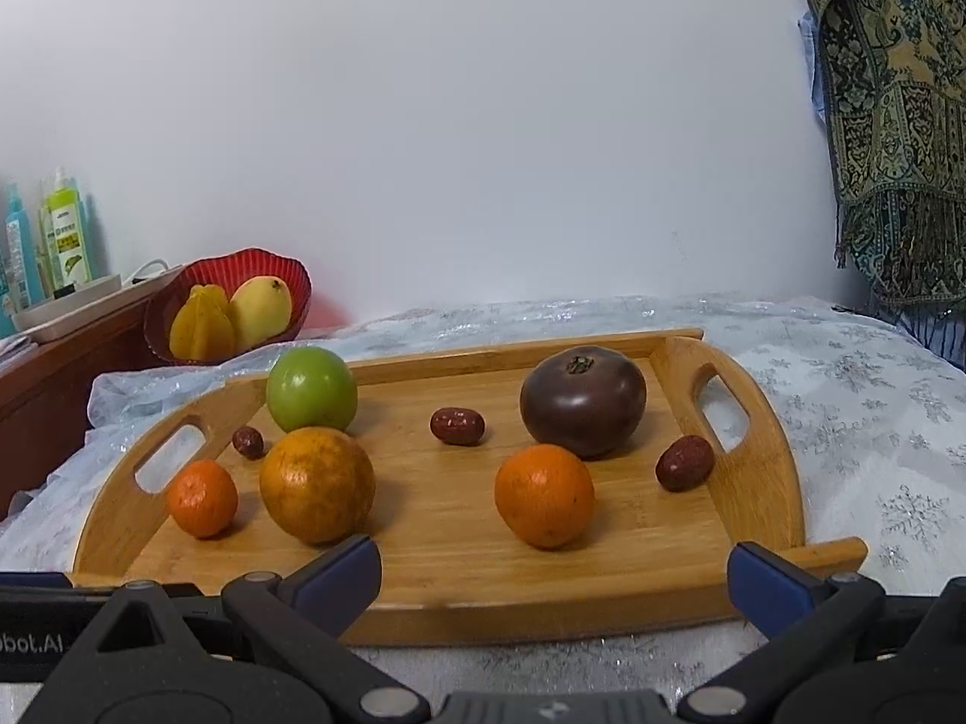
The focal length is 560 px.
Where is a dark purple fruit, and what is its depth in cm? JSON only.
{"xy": [585, 397], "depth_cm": 27.5}
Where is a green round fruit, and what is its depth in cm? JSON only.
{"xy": [309, 387], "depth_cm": 30.8}
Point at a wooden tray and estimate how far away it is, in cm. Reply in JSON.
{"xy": [510, 601], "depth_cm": 18.2}
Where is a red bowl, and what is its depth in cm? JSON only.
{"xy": [230, 272], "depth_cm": 65.8}
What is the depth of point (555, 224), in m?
0.71
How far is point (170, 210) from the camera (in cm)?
66.5
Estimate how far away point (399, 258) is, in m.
0.72
